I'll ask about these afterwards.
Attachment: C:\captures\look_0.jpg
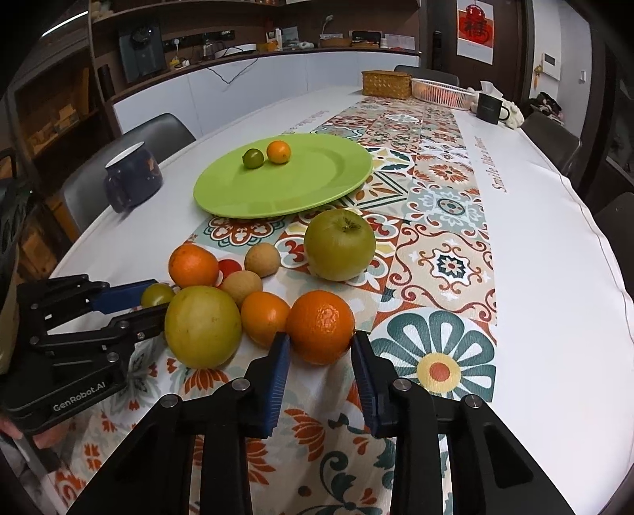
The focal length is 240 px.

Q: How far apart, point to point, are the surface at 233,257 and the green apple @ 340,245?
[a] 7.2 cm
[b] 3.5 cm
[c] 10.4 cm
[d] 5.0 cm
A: c
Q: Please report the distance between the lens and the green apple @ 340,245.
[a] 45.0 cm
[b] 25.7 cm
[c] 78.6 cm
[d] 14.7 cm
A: d
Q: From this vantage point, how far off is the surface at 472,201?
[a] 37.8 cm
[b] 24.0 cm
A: b
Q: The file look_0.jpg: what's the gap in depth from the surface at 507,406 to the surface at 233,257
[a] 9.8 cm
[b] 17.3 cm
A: a
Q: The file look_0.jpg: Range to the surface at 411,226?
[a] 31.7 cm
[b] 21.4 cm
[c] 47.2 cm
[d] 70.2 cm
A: b
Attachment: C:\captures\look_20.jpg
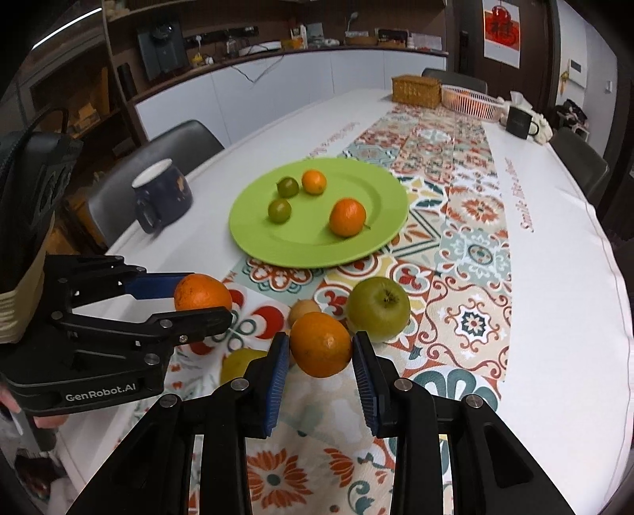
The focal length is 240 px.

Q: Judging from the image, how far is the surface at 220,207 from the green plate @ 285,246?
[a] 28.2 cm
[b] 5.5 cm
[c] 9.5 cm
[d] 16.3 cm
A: d
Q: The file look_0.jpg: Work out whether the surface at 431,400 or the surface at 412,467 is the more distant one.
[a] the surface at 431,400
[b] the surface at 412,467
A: a
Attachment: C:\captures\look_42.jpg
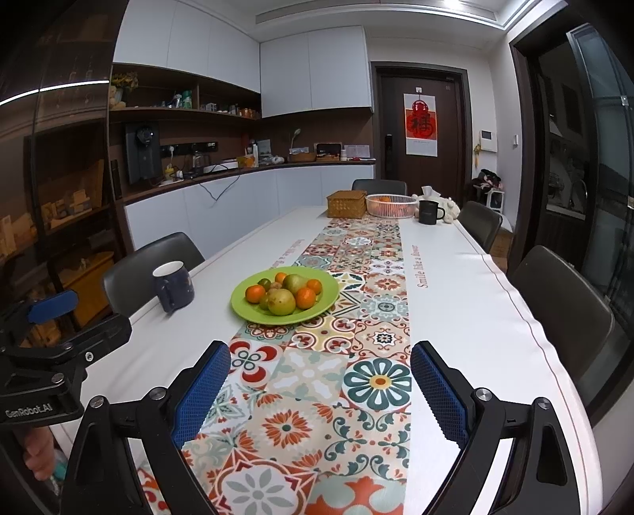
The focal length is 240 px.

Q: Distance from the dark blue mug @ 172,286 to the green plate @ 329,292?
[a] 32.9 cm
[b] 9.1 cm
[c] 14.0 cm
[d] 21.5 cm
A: a
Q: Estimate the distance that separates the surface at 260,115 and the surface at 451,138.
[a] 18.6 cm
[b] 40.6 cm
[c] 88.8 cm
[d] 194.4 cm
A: d
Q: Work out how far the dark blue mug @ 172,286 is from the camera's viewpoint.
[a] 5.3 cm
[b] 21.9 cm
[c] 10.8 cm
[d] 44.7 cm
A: d
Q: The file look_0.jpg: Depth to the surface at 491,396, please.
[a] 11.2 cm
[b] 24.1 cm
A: a
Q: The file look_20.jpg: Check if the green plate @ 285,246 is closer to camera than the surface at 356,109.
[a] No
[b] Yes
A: b
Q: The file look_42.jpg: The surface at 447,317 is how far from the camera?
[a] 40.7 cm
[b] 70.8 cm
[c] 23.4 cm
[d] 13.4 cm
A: a
